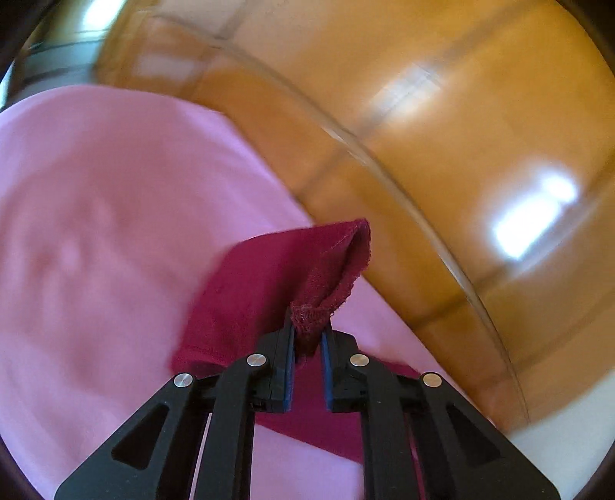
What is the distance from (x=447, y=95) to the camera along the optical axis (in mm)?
257

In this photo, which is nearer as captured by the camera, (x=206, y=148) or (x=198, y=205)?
(x=198, y=205)

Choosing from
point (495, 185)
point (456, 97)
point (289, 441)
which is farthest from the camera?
point (495, 185)

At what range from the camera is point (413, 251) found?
1.379ft

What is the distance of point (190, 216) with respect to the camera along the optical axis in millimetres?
237

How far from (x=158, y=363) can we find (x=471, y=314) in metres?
0.56

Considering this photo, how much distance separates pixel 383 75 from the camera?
0.902 feet

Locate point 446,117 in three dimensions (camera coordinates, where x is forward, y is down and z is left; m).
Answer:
(0.275, -0.217, -0.216)

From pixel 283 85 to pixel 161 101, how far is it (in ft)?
0.77

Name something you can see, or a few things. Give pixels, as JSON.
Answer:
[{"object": "maroon garment", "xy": [269, 277]}]

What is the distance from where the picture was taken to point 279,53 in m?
0.30

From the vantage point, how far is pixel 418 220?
15.35 inches

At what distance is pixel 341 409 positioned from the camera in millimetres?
68

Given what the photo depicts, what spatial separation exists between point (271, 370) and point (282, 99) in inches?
16.41

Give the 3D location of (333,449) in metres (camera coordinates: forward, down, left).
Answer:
(0.178, 0.195, -0.025)

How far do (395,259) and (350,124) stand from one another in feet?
0.88

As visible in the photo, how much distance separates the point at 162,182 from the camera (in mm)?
232

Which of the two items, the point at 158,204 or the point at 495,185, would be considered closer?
the point at 158,204
